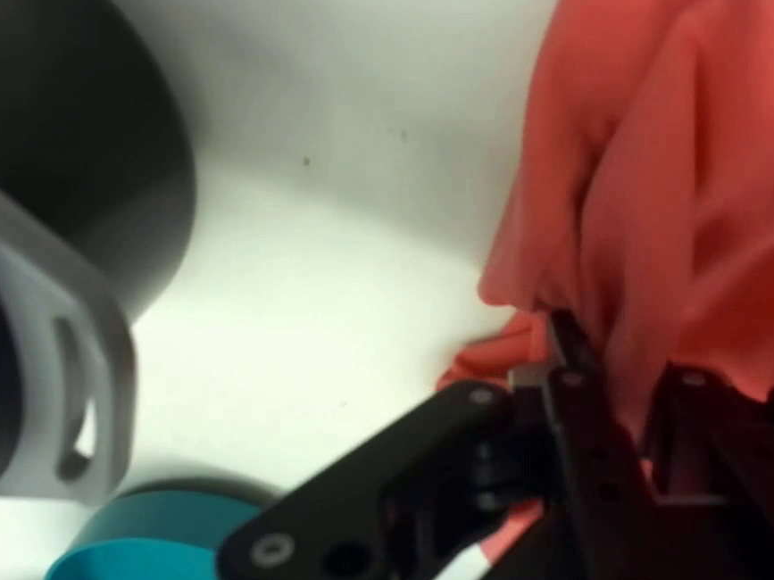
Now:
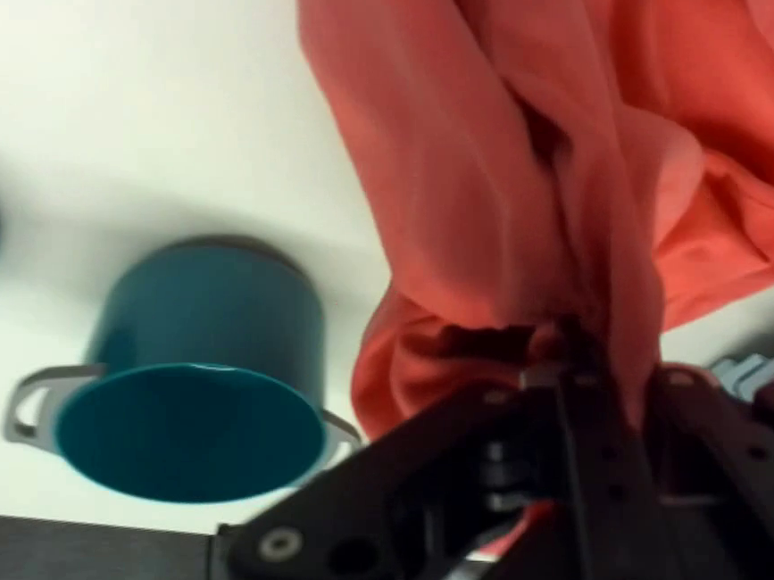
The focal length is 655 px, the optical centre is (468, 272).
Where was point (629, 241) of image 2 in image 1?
moved
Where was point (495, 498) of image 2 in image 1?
on the gripper
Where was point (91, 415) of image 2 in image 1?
out of view
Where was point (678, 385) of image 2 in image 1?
on the gripper
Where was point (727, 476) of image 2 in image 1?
on the gripper
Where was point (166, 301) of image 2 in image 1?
out of view
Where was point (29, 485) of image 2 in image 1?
out of view
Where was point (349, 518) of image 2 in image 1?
on the gripper
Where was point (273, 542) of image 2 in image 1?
on the gripper
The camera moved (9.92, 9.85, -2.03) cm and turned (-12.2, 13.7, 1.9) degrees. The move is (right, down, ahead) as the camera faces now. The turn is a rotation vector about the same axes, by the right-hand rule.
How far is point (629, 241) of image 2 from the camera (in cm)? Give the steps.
Match in image 1: it moved, so can't triangulate
Depth by eye: about 13.7 cm
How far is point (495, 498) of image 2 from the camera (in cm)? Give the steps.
Match in image 1: it moves with the camera, so can't triangulate
Depth by eye: about 12.3 cm
